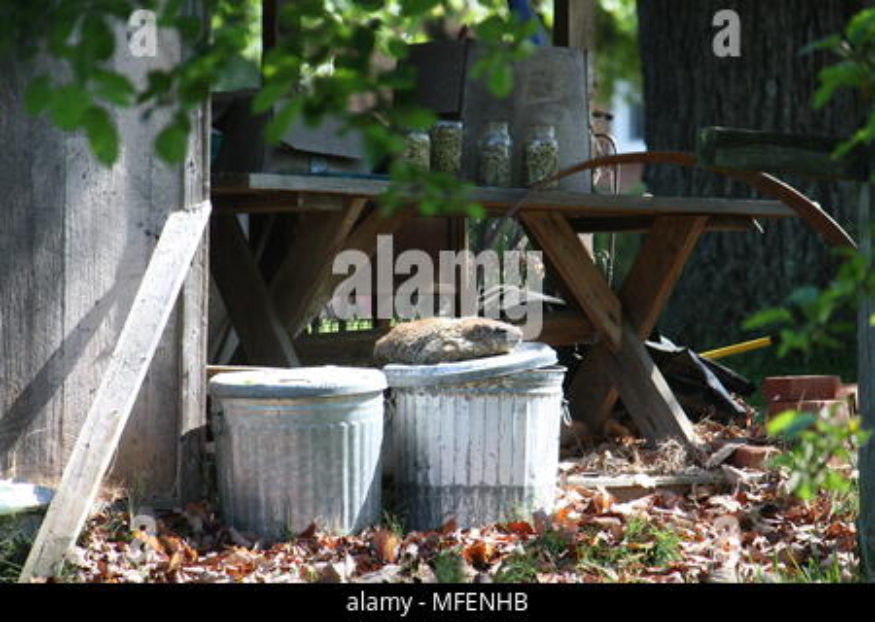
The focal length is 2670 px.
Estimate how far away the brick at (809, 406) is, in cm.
1045.3
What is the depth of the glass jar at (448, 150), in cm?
1002.3
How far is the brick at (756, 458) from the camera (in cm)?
991.4
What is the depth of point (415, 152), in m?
9.73
